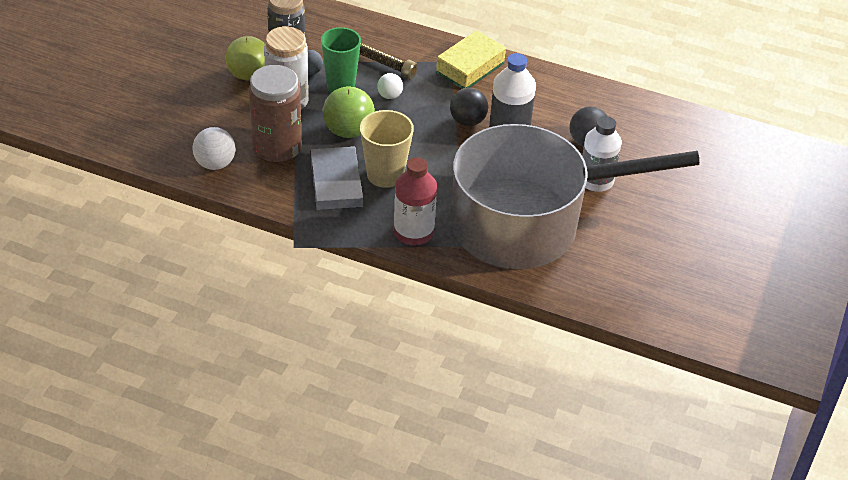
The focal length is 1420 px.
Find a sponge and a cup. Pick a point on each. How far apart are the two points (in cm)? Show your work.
Sponge: at (470, 60), depth ≈ 241.3 cm
Cup: at (386, 146), depth ≈ 216.4 cm
Offset across the image ≈ 21.1 cm
Depth offset = 241.3 - 216.4 = 24.9 cm
Distance = √(offset across the image² + depth offset²) = √(21.1² + 24.9²) = 32.6 cm
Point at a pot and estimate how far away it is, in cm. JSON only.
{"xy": [528, 186], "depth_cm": 225.3}
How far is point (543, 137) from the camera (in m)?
2.190
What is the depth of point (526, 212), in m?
2.213
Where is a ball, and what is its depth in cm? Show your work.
Location: (469, 107)
Opposite edges: (450, 107), (487, 107)
Span in the image = 487 - 450 = 37 px
Physical span ≈ 6.0 cm
Distance = focal length × physical span / span in the image = 1420 × 6.0 / 37 = 230.3 cm
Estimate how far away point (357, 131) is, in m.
2.284
